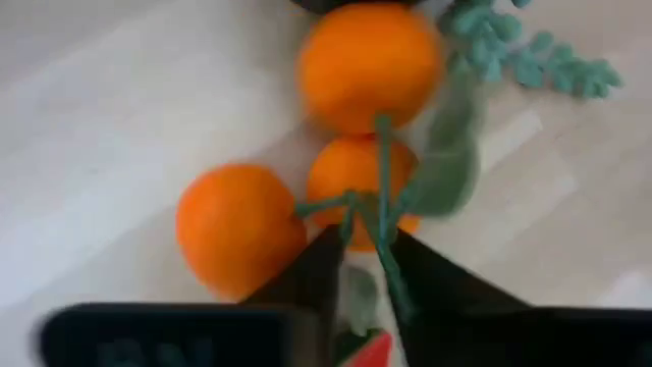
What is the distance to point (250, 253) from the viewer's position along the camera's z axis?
0.10 metres

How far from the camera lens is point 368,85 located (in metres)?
0.11

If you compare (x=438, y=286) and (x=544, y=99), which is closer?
(x=438, y=286)

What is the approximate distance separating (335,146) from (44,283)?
12.3cm

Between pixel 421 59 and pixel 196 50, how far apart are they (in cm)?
9.3

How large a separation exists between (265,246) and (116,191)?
0.237 ft

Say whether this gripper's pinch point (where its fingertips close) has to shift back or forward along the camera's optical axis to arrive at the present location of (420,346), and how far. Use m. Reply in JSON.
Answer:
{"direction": "back", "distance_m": 0.039}

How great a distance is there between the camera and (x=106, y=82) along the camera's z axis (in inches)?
5.20

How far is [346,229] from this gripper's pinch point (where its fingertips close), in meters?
0.006

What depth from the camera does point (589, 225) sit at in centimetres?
17.4

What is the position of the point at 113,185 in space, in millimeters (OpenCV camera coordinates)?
(-86, -1, 131)

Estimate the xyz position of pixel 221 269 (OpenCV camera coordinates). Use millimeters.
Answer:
(-34, 26, 103)

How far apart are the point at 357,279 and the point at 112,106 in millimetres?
124

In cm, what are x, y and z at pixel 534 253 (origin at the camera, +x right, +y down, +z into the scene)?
(10.5, 3.4, 16.6)

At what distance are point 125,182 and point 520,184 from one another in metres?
0.18

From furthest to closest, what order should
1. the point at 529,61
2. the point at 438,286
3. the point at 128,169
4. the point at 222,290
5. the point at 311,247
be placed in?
the point at 529,61, the point at 128,169, the point at 222,290, the point at 311,247, the point at 438,286

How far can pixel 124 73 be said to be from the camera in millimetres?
134

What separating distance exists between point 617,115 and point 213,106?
0.701 feet

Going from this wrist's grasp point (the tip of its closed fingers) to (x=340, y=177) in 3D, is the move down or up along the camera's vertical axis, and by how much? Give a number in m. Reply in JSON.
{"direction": "up", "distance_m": 0.022}

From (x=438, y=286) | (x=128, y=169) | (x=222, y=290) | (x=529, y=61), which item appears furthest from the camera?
(x=529, y=61)

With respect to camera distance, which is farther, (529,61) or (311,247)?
(529,61)

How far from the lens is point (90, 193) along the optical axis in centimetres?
12.9

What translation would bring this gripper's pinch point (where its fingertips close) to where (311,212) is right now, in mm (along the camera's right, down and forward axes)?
(-16, -10, 7)

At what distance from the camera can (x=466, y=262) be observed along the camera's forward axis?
15.9 centimetres

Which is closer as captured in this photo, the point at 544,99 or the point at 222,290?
the point at 222,290

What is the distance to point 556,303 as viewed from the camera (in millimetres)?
167

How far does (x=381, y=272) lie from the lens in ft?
0.48
